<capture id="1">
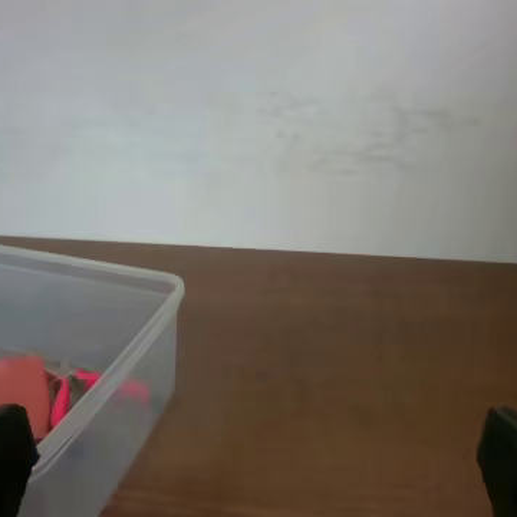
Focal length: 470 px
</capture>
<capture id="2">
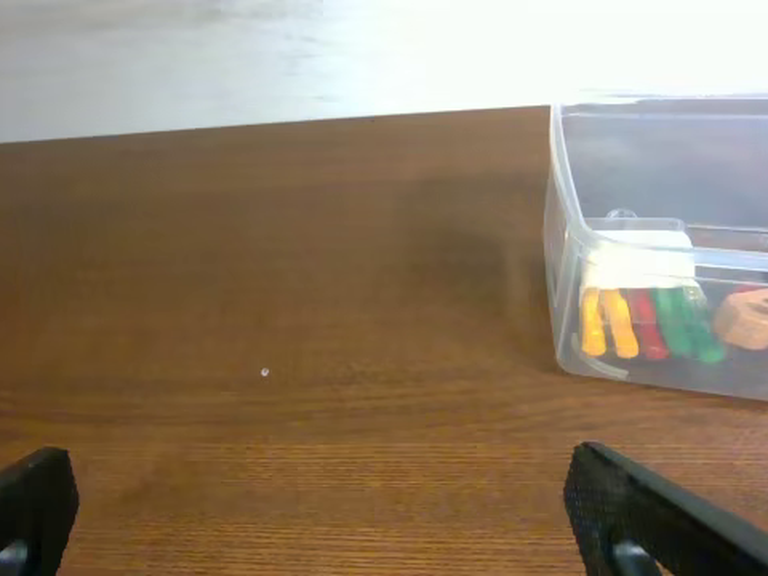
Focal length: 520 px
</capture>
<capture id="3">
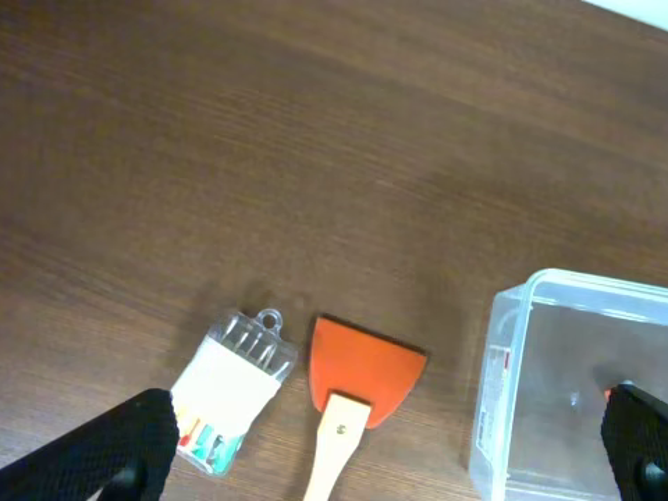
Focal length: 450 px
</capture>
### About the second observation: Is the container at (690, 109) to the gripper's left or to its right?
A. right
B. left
A. right

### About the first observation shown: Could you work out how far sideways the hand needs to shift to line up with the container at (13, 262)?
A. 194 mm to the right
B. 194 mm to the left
B. 194 mm to the left

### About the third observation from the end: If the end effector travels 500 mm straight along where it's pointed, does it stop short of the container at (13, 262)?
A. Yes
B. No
B. No

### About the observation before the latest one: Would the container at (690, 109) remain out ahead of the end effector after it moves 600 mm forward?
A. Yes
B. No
B. No

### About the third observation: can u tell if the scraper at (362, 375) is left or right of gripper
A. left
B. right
A. left

